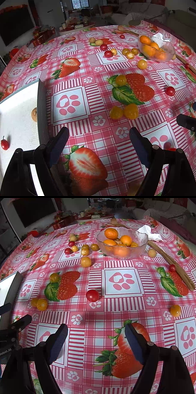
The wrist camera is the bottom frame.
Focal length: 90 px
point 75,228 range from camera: 40 centimeters
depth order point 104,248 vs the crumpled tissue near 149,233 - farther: the crumpled tissue near 149,233
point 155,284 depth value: 16 centimeters
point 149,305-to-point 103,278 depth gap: 4 centimeters
